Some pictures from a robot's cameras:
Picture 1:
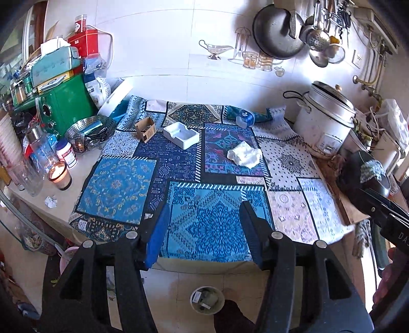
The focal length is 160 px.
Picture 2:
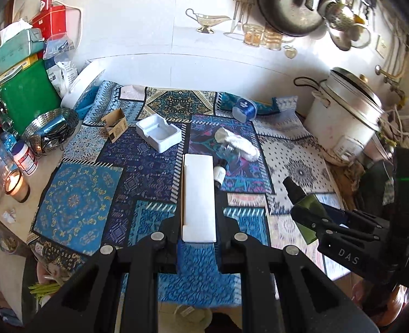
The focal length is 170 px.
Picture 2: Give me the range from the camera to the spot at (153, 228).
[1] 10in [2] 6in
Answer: [1]
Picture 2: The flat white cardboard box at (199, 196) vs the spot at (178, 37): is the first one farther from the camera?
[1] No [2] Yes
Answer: [1]
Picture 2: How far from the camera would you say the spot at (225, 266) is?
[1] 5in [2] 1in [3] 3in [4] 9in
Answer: [3]
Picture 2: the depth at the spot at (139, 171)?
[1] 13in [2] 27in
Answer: [1]
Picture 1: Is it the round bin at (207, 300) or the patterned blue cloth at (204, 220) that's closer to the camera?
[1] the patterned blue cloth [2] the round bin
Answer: [1]
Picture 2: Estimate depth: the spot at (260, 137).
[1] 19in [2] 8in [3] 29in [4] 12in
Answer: [1]
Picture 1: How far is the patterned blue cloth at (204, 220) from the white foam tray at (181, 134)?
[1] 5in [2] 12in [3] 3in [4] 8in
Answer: [2]
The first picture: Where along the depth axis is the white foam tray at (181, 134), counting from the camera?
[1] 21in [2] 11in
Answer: [1]
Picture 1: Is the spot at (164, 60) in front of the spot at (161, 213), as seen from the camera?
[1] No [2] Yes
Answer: [1]
